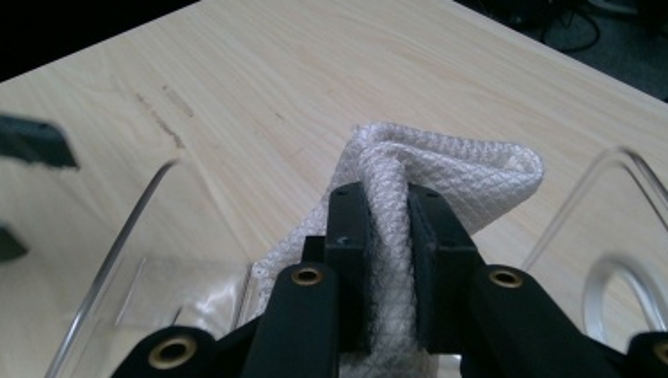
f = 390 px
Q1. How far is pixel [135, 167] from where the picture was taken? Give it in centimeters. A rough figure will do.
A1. 31 cm

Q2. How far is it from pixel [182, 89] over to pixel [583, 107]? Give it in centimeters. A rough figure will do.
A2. 36 cm

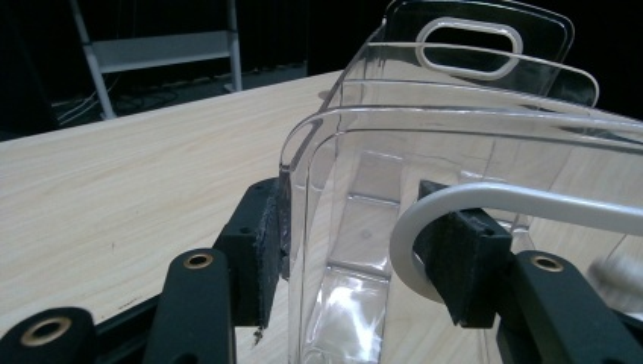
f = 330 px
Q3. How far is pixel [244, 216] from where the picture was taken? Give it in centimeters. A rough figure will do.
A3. 8 cm

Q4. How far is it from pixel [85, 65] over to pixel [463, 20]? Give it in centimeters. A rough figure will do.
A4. 196 cm

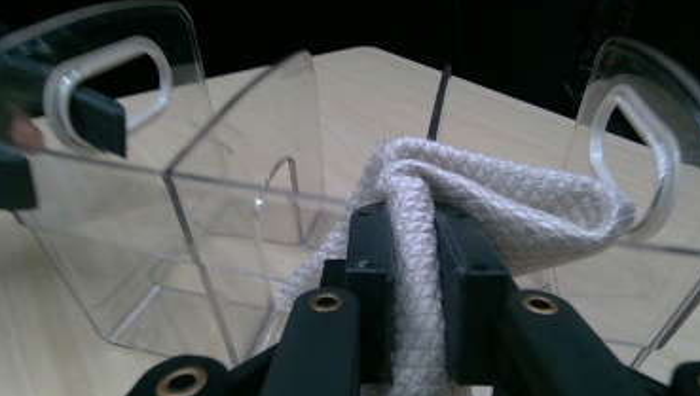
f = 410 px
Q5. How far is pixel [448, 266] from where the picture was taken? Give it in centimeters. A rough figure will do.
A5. 8 cm

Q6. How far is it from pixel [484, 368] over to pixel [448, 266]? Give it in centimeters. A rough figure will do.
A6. 2 cm

